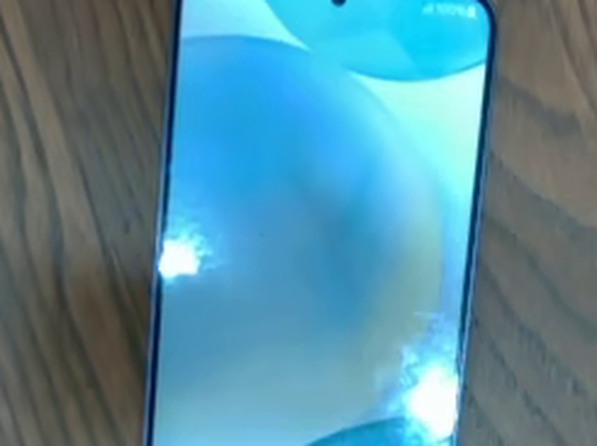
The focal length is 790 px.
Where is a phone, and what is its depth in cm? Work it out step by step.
Location: (332, 64)
Edges: (153, 287), (466, 315)
Size in pixels = sqrt((466 - 153)^2 + (315 - 287)^2) = 314 px
Actual size ≈ 7.5 cm
Distance = focal length * actual size / size in pixels = 790 * 7.5 / 314 = 18.9 cm
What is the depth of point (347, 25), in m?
0.183
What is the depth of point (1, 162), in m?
0.190
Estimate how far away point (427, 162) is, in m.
0.187
